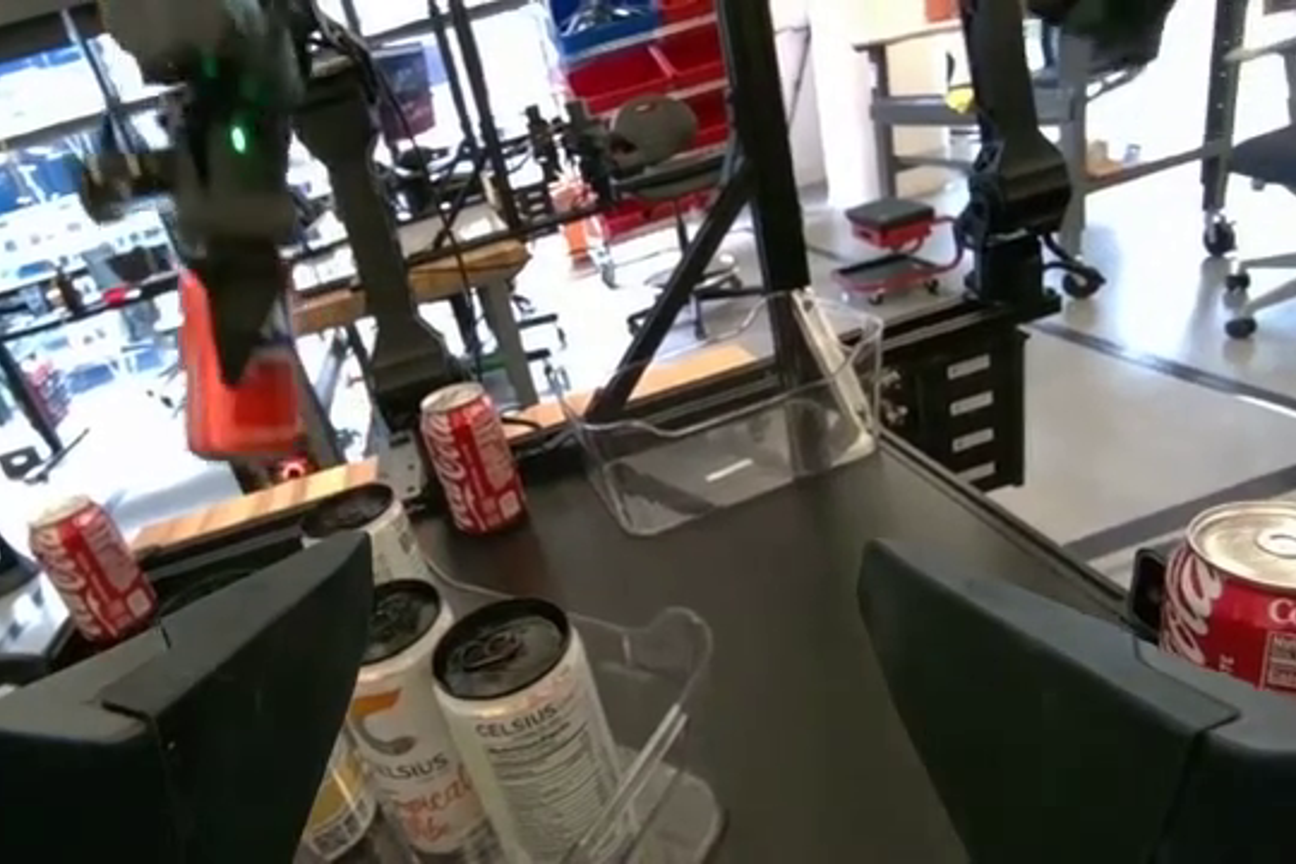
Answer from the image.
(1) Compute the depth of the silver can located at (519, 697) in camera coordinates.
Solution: The depth of the silver can located at (519, 697) is 26.6cm.
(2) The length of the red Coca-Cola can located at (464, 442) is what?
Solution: The longest visible dimension of the red Coca-Cola can located at (464, 442) is 13.5cm.
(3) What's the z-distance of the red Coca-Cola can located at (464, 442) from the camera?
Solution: The red Coca-Cola can located at (464, 442) lies at roughly 67.2cm from the camera.
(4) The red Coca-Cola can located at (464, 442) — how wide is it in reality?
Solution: The estimated width of the red Coca-Cola can located at (464, 442) is 6.9cm.
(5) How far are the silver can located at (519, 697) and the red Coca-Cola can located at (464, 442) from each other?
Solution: The 3D distance between the silver can located at (519, 697) and the red Coca-Cola can located at (464, 442) comes to 42.0cm.
